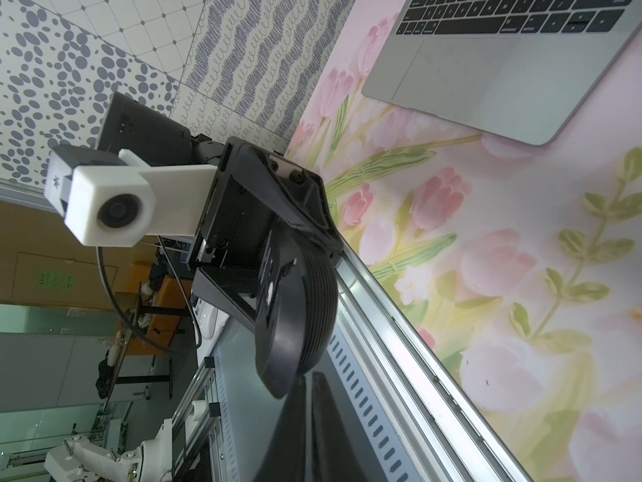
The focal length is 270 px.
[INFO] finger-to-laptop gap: 14.2 inches.
